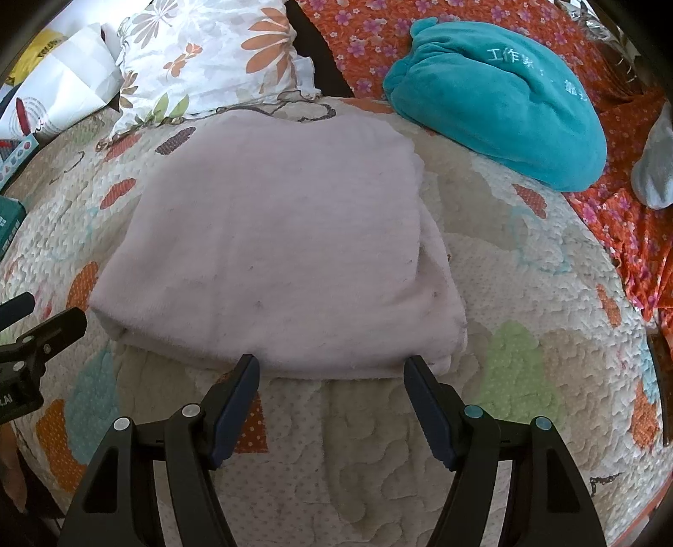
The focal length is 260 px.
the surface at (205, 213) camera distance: 134 millimeters
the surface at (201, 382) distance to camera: 117 millimeters
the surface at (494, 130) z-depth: 243 millimeters
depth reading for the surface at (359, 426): 112 millimeters
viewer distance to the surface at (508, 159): 263 millimeters
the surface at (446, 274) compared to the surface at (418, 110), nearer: the surface at (446, 274)
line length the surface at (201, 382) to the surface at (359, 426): 87 millimeters
